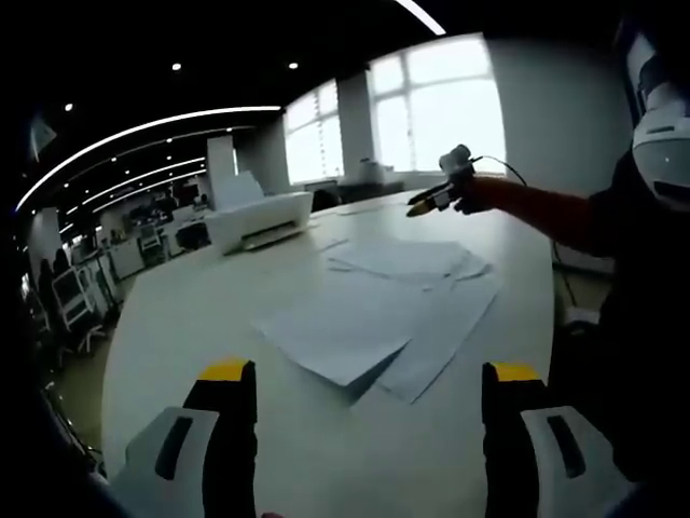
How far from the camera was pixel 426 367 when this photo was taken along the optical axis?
22.7 cm

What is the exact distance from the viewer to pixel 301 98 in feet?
11.128

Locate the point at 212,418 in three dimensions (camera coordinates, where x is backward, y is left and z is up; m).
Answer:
(-0.159, 0.164, -0.171)

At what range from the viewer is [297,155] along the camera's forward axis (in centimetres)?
411.2

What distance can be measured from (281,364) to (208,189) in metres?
6.573

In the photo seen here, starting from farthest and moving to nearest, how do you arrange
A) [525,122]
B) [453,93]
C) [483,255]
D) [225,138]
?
1. [225,138]
2. [453,93]
3. [525,122]
4. [483,255]

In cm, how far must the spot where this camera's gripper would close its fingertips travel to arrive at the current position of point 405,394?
11.9

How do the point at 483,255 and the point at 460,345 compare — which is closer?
the point at 460,345

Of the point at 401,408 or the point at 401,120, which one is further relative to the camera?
the point at 401,120

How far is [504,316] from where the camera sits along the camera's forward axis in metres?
0.281

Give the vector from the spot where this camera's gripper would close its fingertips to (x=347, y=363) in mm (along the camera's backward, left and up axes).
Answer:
(-114, 16, -66)

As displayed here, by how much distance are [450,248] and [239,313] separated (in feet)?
1.628

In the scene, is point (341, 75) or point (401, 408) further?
point (341, 75)

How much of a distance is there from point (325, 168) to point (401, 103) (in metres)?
1.805

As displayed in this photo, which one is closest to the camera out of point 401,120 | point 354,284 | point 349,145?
point 354,284

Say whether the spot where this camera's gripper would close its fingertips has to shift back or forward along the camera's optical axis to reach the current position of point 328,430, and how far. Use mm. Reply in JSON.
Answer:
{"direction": "forward", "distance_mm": 40}

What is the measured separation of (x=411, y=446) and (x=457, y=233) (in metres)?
0.640

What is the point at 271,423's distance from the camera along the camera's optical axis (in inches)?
6.57

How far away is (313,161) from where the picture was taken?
3855 millimetres

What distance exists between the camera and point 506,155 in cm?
182.5

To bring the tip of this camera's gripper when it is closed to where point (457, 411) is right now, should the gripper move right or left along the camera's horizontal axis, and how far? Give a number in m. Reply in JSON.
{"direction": "right", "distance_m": 0.090}

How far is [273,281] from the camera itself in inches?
18.79

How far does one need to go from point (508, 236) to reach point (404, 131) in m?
2.497

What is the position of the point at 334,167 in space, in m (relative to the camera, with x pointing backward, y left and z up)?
(-3.565, 0.489, 1.531)

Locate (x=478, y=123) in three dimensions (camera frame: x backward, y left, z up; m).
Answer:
(-1.921, -1.239, 1.477)

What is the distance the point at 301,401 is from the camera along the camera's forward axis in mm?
195

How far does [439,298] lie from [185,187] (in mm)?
6512
